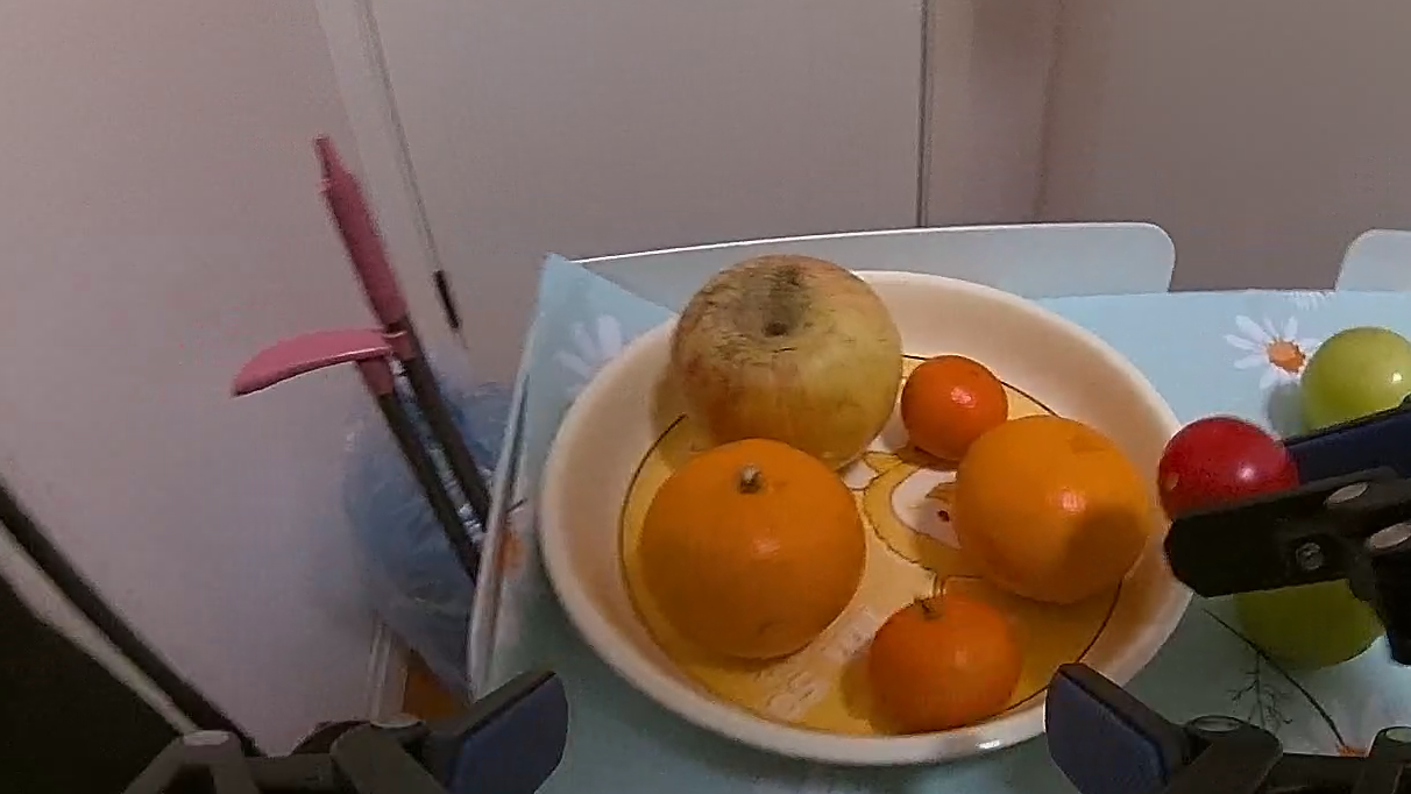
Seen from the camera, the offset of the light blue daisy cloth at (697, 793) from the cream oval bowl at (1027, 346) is 4.3 inches to the left, 5.2 inches down and 3.6 inches back.
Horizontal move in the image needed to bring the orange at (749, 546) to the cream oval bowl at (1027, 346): right.
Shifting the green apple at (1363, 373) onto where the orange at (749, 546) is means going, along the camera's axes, 8.6 inches to the left, 2.2 inches down and 2.2 inches back.
